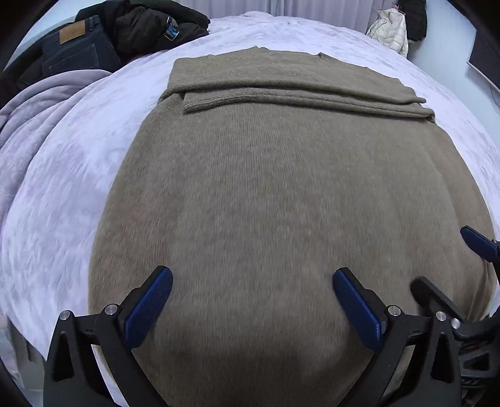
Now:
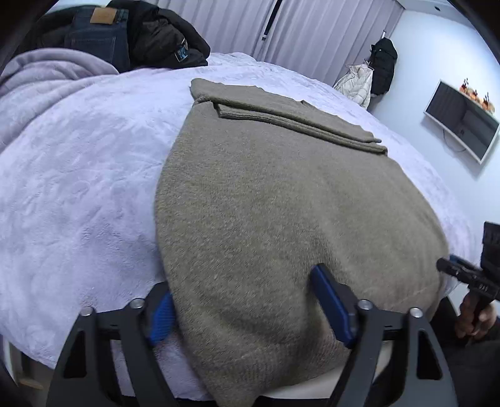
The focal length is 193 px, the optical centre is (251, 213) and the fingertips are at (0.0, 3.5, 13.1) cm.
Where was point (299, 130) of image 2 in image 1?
[300, 103]
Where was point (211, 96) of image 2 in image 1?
[175, 87]
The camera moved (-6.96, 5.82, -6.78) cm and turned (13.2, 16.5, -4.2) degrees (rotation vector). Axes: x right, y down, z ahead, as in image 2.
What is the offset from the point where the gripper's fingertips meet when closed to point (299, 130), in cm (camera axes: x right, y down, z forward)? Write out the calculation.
Match in image 1: (300, 103)
Lens distortion: noticeable, but triangulation still works here
Corrected for the turn = (300, 103) rotated by (-13.2, -16.5, 4.2) degrees = (247, 160)
Shift in x = 247 - 299 = -52 px
Pixels from centre = 247 - 251 = -4 px
Depth = (focal length * move right - pixels from centre * move ahead) / shift = (193 * (-6.96) - (-4) * (-6.78)) / (-52) = (-1343.28 - 27.12) / (-52) = -1370.4 / (-52) = 26.4 cm
Right of the camera: about 7.1 cm
Down from the camera: about -12.4 cm
From the fingertips = (right, down, depth) - fingertips = (7.1, -12.4, 26.4) - (0.0, 3.5, 13.1) = (7.1, -15.9, 13.3) cm
Between the fingers? no
